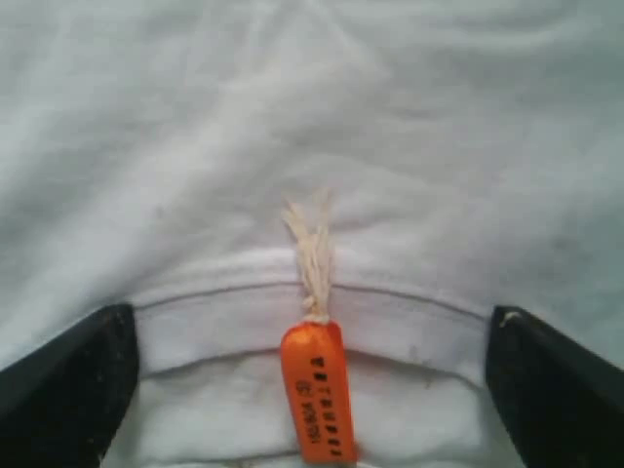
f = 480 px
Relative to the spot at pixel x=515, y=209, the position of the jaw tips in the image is lower.
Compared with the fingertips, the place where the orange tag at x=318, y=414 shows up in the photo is lower.
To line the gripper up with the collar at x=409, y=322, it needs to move 2.4 cm right.
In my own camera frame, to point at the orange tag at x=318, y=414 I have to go down.
